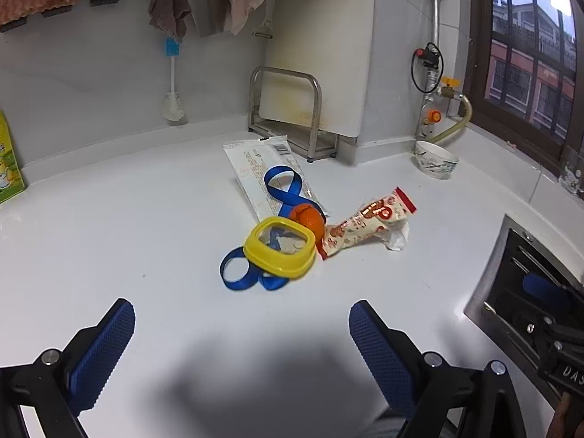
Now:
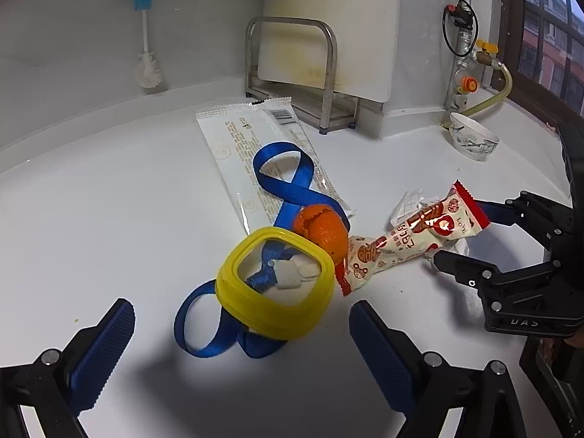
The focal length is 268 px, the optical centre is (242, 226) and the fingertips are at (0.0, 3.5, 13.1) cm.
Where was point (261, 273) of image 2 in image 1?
[271, 243]
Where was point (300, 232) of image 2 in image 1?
[294, 219]
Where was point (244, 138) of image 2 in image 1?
[256, 163]
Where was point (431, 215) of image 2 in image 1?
[376, 207]
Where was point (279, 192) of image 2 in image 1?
[280, 197]
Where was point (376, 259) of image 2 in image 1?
[342, 235]
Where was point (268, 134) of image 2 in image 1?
[272, 160]
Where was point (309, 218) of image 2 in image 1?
[299, 211]
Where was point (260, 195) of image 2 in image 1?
[268, 199]
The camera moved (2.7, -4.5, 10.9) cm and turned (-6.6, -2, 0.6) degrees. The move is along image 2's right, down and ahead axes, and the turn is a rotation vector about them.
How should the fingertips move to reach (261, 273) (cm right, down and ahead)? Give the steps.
Match in image 1: (271, 243)
Lens distortion: small
With the camera's turn undone = (271, 243) rotated by (6.6, 2, -0.6) degrees = (281, 212)
Parallax in y = 212 − 273 = -61 px
Pixels from centre = 212 − 226 = -14 px
Depth = (focal length × move down − pixels from centre × move ahead) ÷ parallax = (268 × (-4.5) − (-14) × 10.9) ÷ (-61) = (-1206 − (-152.6)) ÷ (-61) = -1053.4 ÷ (-61) = 17.3 cm
Right of the camera = (x − centre x) × depth ÷ focal length = (261 − 242) × 17.3 ÷ 268 = 1.2 cm
Down from the camera = (y − centre y) × depth ÷ focal length = (273 − 226) × 17.3 ÷ 268 = 3.0 cm
Offset = (right, down, depth) − fingertips = (1.2, 3.0, 17.3) − (0.0, 3.5, 13.1) = (1.2, -0.5, 4.2) cm
Would the fingertips close on that exact spot? no
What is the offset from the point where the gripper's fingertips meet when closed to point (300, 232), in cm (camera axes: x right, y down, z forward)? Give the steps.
Match in image 1: (294, 219)
Lens distortion: small
With the camera's turn undone = (294, 219) rotated by (6.6, 2, -0.6) degrees = (304, 187)
Parallax in y = 187 − 232 = -45 px
Pixels from centre = 187 − 226 = -39 px
Depth = (focal length × move down − pixels from centre × move ahead) ÷ parallax = (268 × (-4.5) − (-39) × 10.9) ÷ (-45) = (-1206 − (-425.1)) ÷ (-45) = -780.9 ÷ (-45) = 17.4 cm
Right of the camera = (x − centre x) × depth ÷ focal length = (300 − 242) × 17.4 ÷ 268 = 3.8 cm
Down from the camera = (y − centre y) × depth ÷ focal length = (232 − 226) × 17.4 ÷ 268 = 0.4 cm
Offset = (right, down, depth) − fingertips = (3.8, 0.4, 17.4) − (0.0, 3.5, 13.1) = (3.8, -3.1, 4.3) cm
Would the fingertips close on that exact spot? no
